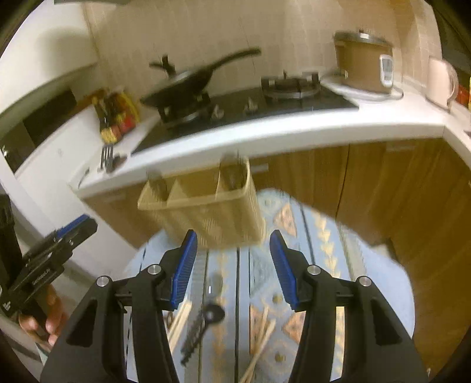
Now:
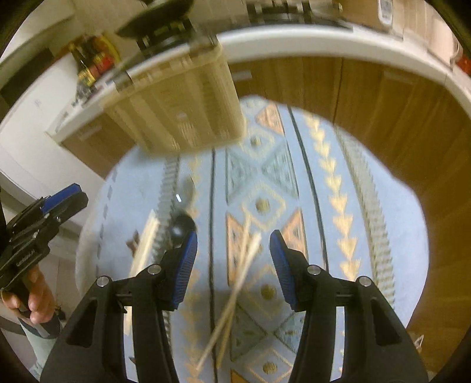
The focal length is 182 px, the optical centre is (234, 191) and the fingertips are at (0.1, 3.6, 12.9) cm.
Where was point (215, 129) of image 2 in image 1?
[238, 229]
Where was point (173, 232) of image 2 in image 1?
[206, 316]
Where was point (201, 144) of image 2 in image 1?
[226, 242]
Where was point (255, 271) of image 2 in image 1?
[270, 344]
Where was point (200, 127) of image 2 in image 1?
[224, 226]
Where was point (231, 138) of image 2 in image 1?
[253, 240]
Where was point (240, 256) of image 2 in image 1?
[259, 334]
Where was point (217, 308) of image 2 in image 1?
[240, 370]
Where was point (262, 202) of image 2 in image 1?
[277, 297]
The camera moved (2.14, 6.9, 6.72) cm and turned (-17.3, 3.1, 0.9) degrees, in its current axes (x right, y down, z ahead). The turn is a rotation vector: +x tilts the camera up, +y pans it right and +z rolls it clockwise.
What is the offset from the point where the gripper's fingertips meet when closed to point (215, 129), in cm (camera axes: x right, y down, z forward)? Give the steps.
Same point in image 1: (238, 229)
Lens distortion: too large to triangulate
Depth: about 24.0 cm
Right of the camera: about -2.7 cm
Down from the camera: about -8.7 cm
Offset = (right, down, depth) - fingertips = (-2.7, -8.7, 24.0) - (0.1, 3.6, 12.9) = (-2.8, -12.3, 11.1) cm
Would the fingertips close on that exact spot? no
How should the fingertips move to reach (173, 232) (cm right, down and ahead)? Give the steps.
Same point in image 1: (206, 316)
Lens distortion: significant, but it mostly cancels in the depth
Corrected for the turn = (206, 316) rotated by (17.3, -3.1, -0.9) degrees = (202, 248)
Parallax in x = 202 - 173 = 29 px
Pixels from centre = 202 - 234 = -32 px
Depth = (focal length * move right - pixels from centre * move ahead) / parallax = (182 * 2.14 - (-32) * 6.72) / 29 = (389.48 - (-215.04)) / 29 = 604.52 / 29 = 20.8 cm
Right of the camera: about -7.4 cm
Down from the camera: about 4.9 cm
Offset = (right, down, depth) - fingertips = (-7.4, 4.9, 20.8) - (0.1, 3.6, 12.9) = (-7.5, 1.3, 7.9) cm
Would the fingertips close on that exact spot? no
